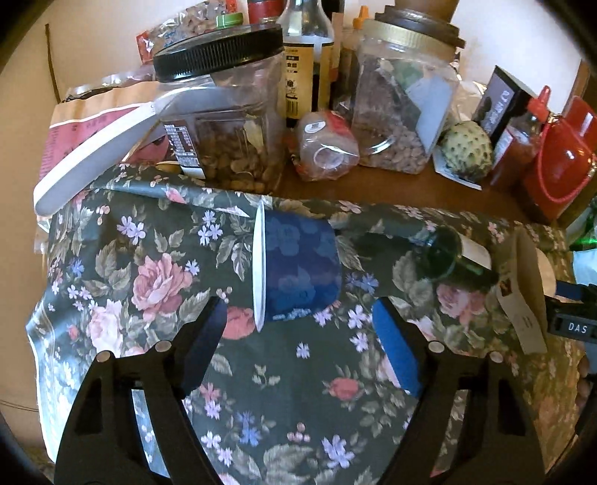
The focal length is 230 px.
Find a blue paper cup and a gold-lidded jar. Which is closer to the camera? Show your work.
Blue paper cup: at (298, 268), depth ≈ 10.2 cm
Gold-lidded jar: at (403, 108), depth ≈ 16.4 cm
Comparison: 10.2 < 16.4
Closer to the camera: blue paper cup
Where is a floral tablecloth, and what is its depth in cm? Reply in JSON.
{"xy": [149, 261], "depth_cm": 16.4}
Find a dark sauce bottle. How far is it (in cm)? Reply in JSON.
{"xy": [305, 67], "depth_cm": 17.0}
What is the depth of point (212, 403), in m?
0.116
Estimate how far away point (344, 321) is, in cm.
14.7
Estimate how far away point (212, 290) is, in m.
0.160
